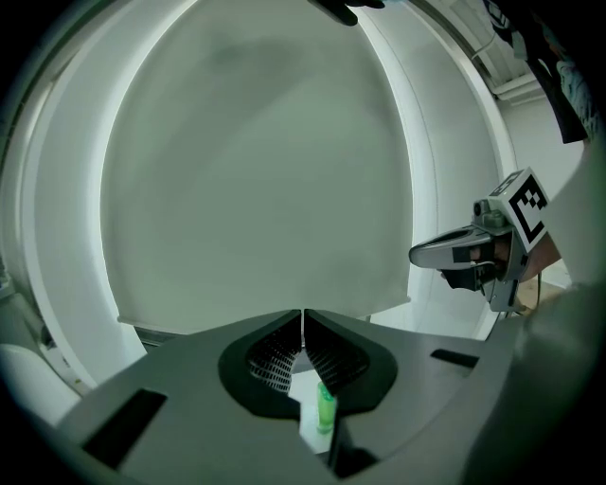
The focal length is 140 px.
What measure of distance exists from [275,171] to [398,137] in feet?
1.055

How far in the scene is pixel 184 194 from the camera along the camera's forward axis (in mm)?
205

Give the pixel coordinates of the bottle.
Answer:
(325, 409)

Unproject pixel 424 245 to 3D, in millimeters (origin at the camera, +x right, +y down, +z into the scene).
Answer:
(163, 5, 159)

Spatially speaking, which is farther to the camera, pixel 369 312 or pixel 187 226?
pixel 369 312

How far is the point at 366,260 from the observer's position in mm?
304

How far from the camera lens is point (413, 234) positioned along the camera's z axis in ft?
1.064

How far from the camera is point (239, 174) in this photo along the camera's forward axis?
0.222 meters

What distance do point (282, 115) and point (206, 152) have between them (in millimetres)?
156

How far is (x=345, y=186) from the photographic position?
265 millimetres

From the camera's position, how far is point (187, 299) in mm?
236

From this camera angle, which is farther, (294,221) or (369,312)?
(369,312)

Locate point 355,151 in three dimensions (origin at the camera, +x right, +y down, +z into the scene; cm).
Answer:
(10.7, -18.9, 25.8)

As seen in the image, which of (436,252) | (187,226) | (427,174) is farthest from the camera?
(427,174)

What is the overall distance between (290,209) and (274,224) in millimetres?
38

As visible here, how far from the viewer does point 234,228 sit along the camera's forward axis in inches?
9.31

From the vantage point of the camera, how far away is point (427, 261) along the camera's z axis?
15.3 centimetres

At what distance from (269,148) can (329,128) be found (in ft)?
0.417
